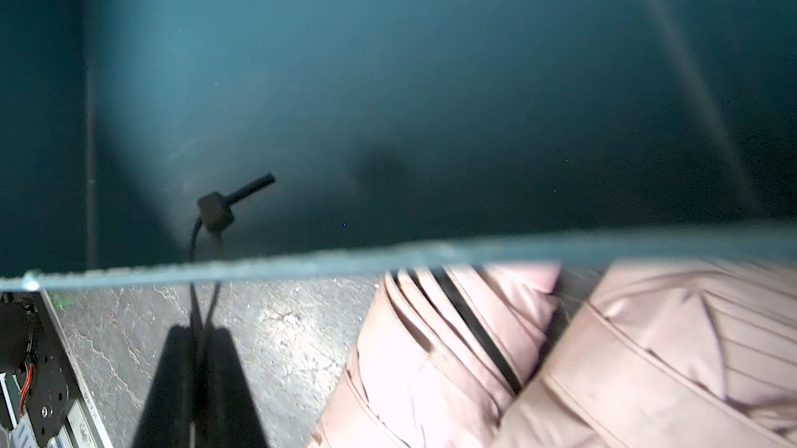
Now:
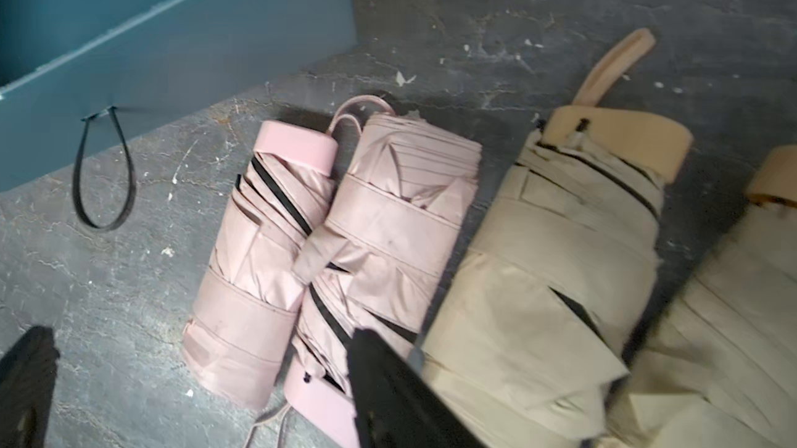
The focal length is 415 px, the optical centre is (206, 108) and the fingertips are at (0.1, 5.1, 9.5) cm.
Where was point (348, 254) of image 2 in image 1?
out of view
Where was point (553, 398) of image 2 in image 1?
out of view
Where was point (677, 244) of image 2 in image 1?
out of view
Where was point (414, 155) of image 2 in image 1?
[760, 326]
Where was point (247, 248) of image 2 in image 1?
[407, 378]
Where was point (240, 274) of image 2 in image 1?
[394, 411]
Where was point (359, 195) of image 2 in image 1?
[626, 366]
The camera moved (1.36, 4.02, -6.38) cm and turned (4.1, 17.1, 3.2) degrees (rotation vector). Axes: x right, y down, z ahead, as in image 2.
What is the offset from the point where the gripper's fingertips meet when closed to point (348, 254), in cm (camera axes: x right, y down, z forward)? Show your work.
In image 1: out of view, so can't triangulate
Depth by eye ≈ 23.1 cm
Right of the camera ≈ 7.9 cm
Down from the camera ≈ 7.6 cm
Offset = (right, down, depth) − fingertips = (7.9, 7.6, 23.1) − (0.1, 5.1, 9.5) = (7.8, 2.5, 13.6) cm
Would the fingertips close on that exact spot? no
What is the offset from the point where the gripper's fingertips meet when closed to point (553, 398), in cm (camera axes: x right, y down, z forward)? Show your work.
In image 1: out of view, so can't triangulate
Depth by eye ≈ 17.6 cm
Right of the camera ≈ 14.8 cm
Down from the camera ≈ 11.5 cm
Offset = (right, down, depth) − fingertips = (14.8, 11.5, 17.6) − (0.1, 5.1, 9.5) = (14.7, 6.4, 8.1) cm
Would the fingertips close on that exact spot? no
